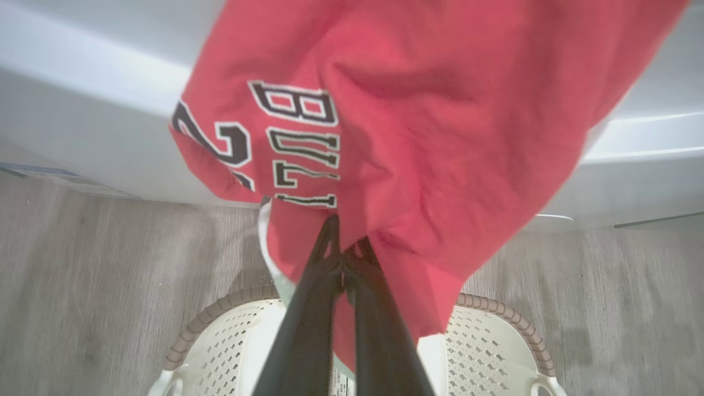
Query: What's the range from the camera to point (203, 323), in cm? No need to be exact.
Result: The depth is 19 centimetres.
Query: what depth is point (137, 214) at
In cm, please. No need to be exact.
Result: Approximately 34 centimetres.
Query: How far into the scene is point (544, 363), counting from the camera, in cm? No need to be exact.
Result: Approximately 20 centimetres.
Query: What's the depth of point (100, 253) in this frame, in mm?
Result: That's 325 millimetres.
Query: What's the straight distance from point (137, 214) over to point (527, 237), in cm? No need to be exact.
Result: Straight line: 54 centimetres.
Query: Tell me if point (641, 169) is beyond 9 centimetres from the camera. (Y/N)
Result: Y
